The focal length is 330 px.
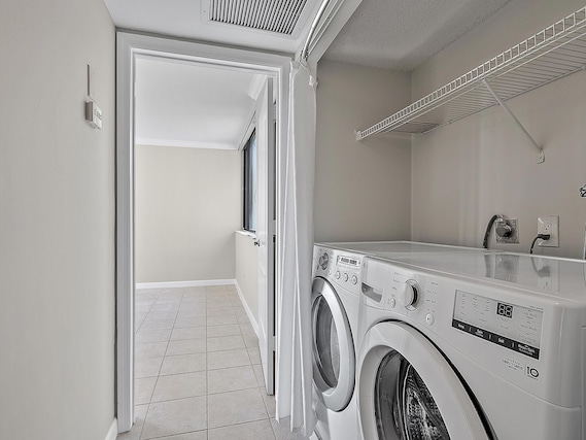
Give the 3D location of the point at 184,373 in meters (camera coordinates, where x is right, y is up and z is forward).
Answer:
(-0.77, -1.09, 2.29)

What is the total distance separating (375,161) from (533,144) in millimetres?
831

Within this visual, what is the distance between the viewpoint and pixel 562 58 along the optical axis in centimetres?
109

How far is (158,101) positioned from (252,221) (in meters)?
1.97

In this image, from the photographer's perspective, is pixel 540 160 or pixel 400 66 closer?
pixel 540 160

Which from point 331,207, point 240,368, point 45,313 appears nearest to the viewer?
point 45,313

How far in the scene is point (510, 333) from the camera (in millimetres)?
563

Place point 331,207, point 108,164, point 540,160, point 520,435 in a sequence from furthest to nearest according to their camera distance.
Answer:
point 331,207
point 108,164
point 540,160
point 520,435

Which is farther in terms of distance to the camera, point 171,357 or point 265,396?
point 171,357

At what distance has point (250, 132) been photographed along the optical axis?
13.6 feet

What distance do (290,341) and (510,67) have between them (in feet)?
4.70

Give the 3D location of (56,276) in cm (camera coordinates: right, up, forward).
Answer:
(-74, -18, 100)

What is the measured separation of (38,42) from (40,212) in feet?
1.54

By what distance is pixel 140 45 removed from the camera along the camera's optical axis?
65.5 inches

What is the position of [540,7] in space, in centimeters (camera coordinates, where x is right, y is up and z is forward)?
(96, 82, 127)

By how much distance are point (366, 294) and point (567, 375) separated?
595 millimetres

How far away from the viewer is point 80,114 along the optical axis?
1199mm

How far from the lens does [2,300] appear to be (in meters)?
0.73

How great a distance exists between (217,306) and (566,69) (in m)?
3.78

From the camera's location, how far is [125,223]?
1.67 meters

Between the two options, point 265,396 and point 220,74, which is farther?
point 220,74

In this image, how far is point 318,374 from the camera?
1.47 m

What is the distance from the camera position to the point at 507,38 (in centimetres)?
142
